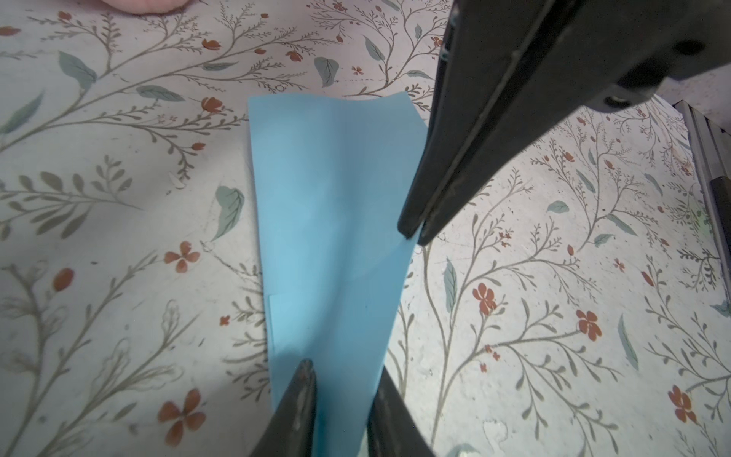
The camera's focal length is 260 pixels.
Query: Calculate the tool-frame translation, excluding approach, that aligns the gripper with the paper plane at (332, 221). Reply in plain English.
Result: The sideways and vertical offset from the gripper's axis to the paper plane at (332, 221) is 0.2 in left and 1.2 in up.
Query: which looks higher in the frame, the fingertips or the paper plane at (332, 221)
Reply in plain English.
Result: The paper plane at (332, 221) is higher in the frame.
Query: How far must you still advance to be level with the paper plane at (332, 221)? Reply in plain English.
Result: The remaining forward travel before the fingers are even with the paper plane at (332, 221) is 2.3 in.
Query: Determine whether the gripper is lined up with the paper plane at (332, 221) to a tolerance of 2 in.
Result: yes
